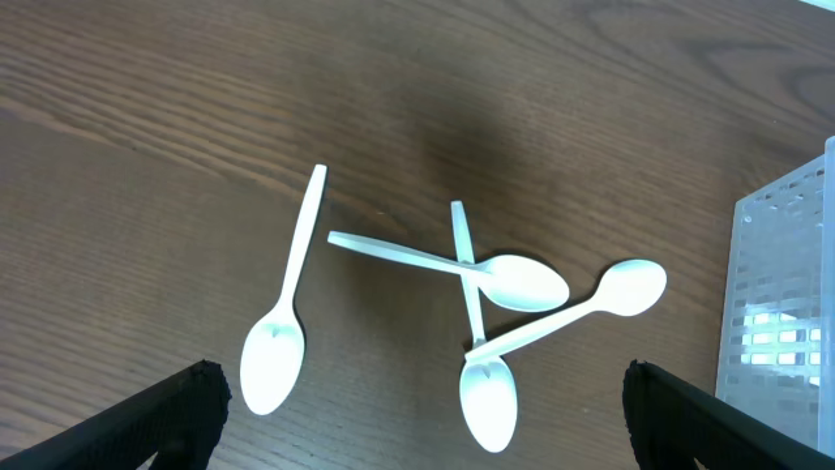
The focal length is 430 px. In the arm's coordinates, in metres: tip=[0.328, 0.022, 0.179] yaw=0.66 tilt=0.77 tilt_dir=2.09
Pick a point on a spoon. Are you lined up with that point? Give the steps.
Spoon: at (274, 346)
Spot straight below the gripper: (379, 376)
Error right in the image ~ -0.066 m
Error up in the image ~ 0.017 m
Image right, in the arm's axes = (cos(yaw), sin(yaw)) = (cos(0.66), sin(0.66)) = (0.790, 0.613)
Image up, in the arm's axes = (-sin(yaw), cos(yaw)) = (-0.613, 0.790)
Move = error right * image right + error up * image up = -0.066 * (0.790, 0.613) + 0.017 * (-0.613, 0.790) = (-0.063, -0.027) m
Goal = tip + move = (0.328, 0.022) + (-0.063, -0.027) = (0.265, -0.005) m
Length of the move = sqrt((-0.063)**2 + (-0.027)**2) = 0.069 m
Lined up (within 0.02 m)? 0.069 >= 0.02, so no
